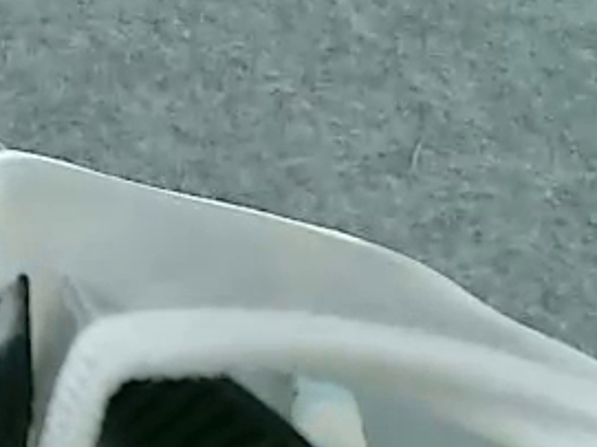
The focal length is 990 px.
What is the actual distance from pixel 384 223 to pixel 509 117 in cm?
6.5

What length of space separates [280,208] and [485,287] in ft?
0.212

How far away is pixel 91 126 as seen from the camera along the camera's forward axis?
11.54 inches

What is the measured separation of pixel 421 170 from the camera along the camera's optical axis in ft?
1.052

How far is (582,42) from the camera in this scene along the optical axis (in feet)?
1.210

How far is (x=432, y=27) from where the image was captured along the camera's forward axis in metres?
0.352

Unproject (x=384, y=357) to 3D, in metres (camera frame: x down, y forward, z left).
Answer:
(0.017, 0.129, -0.011)

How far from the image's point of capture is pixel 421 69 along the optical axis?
34.1 centimetres

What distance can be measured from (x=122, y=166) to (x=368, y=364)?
0.581ft

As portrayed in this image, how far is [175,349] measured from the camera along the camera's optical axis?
0.376ft

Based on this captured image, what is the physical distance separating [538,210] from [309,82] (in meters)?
0.082

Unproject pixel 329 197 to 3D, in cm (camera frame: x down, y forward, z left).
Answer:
(-0.8, 30.6, -0.9)

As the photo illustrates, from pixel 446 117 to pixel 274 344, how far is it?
0.738 feet

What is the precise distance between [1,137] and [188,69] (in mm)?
65

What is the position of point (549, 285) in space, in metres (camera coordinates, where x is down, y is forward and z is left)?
(0.018, 0.313, -0.074)

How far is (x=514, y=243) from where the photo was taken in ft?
1.041

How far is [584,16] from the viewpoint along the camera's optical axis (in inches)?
14.79

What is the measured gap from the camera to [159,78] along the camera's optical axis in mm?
309
